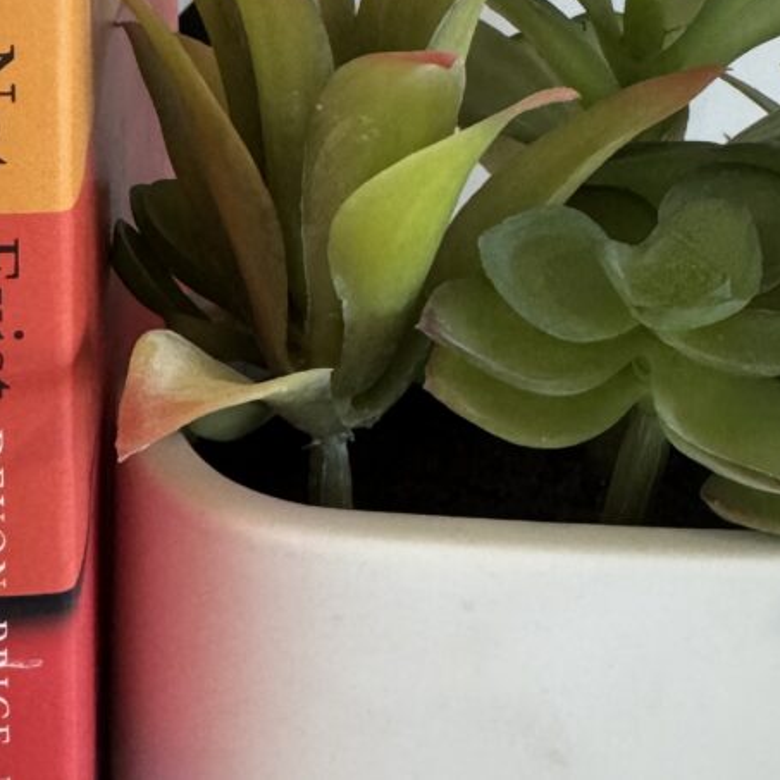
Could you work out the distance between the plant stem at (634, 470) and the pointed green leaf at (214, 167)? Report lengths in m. 0.052 m
